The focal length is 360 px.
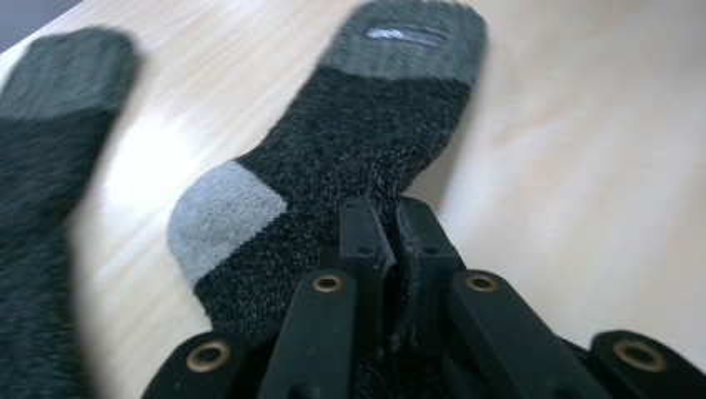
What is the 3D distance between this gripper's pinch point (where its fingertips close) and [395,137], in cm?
3.7

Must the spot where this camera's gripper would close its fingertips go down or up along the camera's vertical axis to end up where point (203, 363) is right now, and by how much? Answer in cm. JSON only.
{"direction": "down", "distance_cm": 1.9}

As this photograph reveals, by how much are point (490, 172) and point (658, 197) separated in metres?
0.065

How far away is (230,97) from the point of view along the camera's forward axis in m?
0.203

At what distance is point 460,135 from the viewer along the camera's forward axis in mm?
173

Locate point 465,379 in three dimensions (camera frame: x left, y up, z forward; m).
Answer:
(-0.020, -0.033, 0.065)

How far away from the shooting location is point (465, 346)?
0.068 m

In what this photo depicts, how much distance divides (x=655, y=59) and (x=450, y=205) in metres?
0.136

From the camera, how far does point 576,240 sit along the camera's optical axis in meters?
0.141

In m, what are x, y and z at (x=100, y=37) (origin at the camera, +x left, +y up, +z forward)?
(0.168, 0.109, 0.239)

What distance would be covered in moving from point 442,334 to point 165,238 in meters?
0.135

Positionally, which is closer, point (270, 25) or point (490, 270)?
point (490, 270)

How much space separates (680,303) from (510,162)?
0.078 metres

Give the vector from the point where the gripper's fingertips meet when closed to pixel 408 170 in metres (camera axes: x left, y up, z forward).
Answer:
(-0.010, 0.018, 0.011)

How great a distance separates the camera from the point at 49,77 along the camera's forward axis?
0.743 feet

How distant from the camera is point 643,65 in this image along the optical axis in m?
0.180

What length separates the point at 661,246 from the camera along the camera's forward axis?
0.134m

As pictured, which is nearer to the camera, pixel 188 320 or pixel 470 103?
pixel 188 320

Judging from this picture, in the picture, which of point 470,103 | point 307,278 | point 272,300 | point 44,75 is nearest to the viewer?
point 307,278

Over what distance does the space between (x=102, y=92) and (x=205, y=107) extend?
2.75 inches

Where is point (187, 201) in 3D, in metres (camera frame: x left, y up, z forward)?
(0.061, -0.001, 0.133)

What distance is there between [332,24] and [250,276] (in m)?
0.178

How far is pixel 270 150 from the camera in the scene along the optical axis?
14.2 cm

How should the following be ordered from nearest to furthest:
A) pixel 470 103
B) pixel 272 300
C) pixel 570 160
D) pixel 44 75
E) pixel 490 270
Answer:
pixel 272 300
pixel 490 270
pixel 570 160
pixel 470 103
pixel 44 75

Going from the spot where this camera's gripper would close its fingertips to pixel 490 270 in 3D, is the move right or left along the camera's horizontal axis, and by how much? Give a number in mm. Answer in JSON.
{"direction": "right", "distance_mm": 43}

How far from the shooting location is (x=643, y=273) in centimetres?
13.0

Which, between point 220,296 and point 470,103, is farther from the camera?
point 470,103
